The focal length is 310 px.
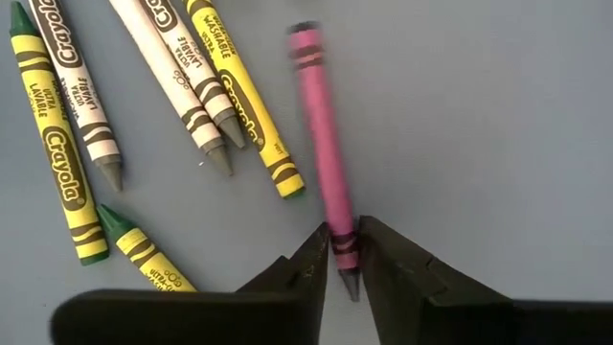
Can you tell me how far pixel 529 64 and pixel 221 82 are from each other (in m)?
0.10

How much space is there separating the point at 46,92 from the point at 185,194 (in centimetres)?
5.8

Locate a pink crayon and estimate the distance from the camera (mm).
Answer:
(322, 144), 99 mm

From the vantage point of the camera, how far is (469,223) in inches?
4.12

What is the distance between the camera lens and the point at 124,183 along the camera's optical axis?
0.11 metres

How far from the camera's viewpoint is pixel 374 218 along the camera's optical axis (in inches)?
4.04

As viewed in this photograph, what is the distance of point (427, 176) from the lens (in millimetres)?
104

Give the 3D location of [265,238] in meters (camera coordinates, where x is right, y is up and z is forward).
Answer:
(-0.015, -0.022, 0.109)

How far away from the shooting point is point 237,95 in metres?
0.10

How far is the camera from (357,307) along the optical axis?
109 mm

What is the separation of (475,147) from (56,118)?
0.470 ft

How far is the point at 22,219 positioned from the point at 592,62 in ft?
0.68

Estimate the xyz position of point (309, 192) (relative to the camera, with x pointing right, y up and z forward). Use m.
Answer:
(0.000, -0.006, 0.107)

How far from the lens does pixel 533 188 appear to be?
0.10 m

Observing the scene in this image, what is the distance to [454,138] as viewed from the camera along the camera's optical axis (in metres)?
0.10
